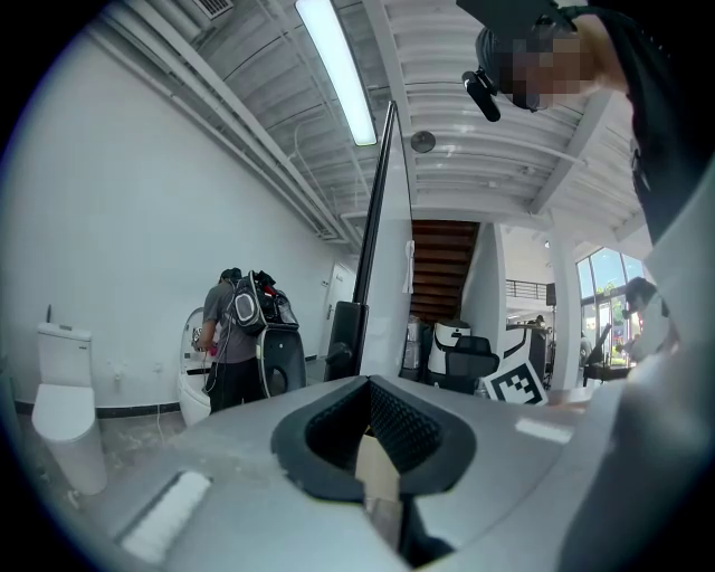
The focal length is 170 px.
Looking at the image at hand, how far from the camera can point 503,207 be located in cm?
158.6

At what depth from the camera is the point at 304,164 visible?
5.563 feet

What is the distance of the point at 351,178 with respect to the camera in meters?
1.974

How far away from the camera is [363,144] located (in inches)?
46.04

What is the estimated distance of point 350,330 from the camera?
0.176 metres

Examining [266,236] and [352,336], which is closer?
[352,336]

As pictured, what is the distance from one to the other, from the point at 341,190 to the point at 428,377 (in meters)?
3.025

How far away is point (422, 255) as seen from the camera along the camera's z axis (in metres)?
2.656

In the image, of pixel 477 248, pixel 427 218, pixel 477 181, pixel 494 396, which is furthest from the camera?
pixel 477 248

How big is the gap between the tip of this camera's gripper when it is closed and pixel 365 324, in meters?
0.076

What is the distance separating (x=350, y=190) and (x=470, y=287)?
2.575 metres

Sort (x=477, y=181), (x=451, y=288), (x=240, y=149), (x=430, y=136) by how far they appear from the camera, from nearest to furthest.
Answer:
(x=430, y=136), (x=240, y=149), (x=477, y=181), (x=451, y=288)

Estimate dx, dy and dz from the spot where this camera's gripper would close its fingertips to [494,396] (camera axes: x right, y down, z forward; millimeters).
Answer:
(158, 81, 44)

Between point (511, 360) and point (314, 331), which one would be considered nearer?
point (511, 360)

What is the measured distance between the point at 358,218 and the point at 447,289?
211.7 centimetres

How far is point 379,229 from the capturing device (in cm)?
23.8

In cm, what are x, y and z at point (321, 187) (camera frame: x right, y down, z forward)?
(-55.5, -145.0, 217.5)

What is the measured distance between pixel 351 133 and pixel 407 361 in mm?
2856

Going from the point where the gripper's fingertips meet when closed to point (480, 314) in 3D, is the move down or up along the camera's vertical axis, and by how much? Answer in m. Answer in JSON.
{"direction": "down", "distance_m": 0.327}

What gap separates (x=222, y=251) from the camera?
1434 millimetres

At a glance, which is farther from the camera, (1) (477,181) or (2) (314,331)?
(2) (314,331)

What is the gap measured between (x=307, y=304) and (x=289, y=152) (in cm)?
221.4

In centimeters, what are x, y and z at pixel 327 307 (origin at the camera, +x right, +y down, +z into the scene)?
(-63.4, 39.3, 328.7)

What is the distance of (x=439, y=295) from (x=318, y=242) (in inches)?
99.32

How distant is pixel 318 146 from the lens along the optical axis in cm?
155.5

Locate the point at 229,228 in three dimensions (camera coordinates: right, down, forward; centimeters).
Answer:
(-138.1, -63.3, 147.4)

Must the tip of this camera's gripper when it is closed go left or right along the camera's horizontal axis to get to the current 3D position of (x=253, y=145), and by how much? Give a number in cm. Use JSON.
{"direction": "left", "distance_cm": 106.4}
